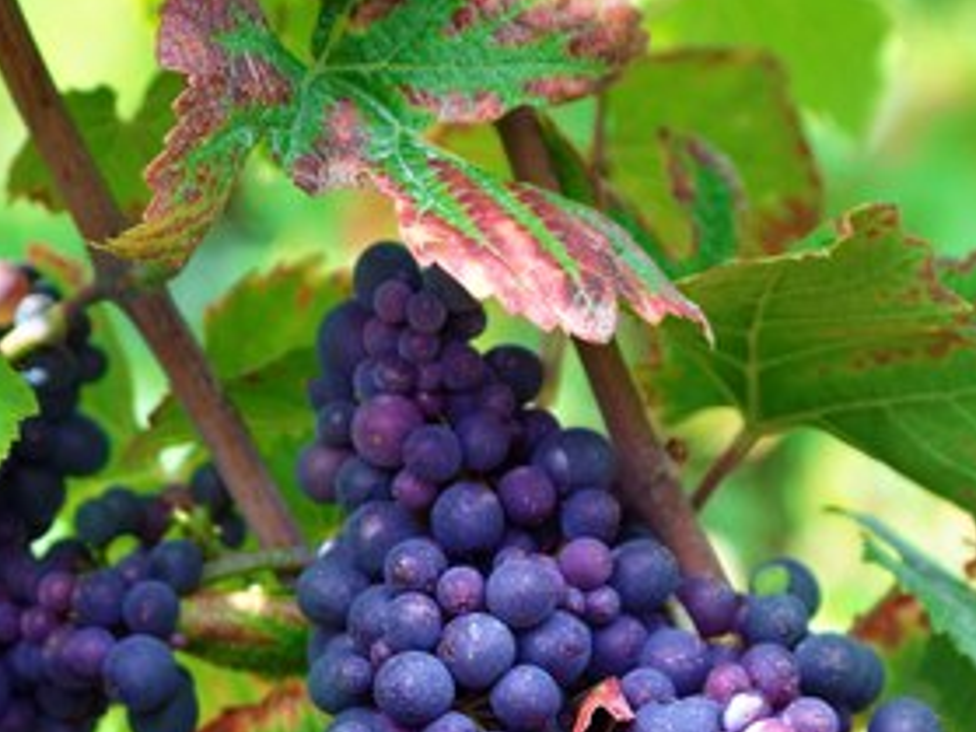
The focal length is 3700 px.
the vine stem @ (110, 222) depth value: 0.730 m
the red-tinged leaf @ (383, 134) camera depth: 0.647 m
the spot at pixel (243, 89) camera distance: 0.634 m
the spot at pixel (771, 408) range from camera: 0.737 m
